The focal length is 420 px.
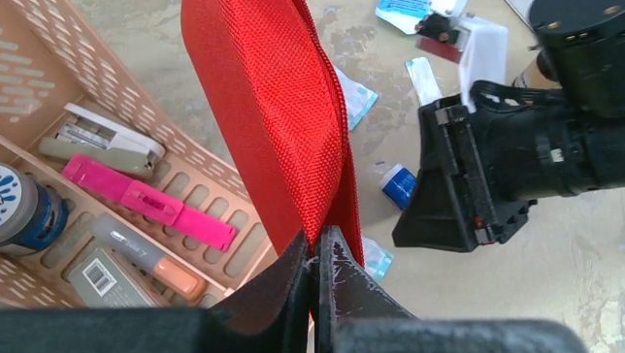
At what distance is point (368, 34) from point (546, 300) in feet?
1.179

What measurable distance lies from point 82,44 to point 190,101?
174 mm

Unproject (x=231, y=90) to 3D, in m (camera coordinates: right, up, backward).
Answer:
(-0.029, 0.031, -0.153)

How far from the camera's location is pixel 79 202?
412mm

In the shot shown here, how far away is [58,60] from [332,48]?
0.913 feet

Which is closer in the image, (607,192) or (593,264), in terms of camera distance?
(593,264)

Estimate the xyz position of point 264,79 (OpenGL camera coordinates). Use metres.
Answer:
(-0.015, 0.031, -0.134)

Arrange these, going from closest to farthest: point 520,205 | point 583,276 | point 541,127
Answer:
point 541,127 < point 520,205 < point 583,276

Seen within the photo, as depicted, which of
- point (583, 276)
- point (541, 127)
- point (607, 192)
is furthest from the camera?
point (607, 192)

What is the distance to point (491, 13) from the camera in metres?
0.531

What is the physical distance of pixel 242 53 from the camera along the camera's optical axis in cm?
13.6

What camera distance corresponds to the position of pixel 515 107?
25.5 cm

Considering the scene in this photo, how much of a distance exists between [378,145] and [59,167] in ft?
1.042

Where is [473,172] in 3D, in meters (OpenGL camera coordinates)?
(0.098, 0.003, -0.247)

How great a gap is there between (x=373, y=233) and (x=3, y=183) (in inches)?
12.52

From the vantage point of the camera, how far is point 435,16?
0.830 feet

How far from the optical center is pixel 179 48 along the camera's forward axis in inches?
19.06

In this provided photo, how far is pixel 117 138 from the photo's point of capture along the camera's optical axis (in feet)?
1.336

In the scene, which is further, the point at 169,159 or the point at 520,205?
the point at 169,159

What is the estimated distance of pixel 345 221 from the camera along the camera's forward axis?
0.491 ft

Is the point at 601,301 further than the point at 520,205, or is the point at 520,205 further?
the point at 601,301

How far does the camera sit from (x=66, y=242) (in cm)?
40.1

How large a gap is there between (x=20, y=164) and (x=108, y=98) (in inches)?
4.03
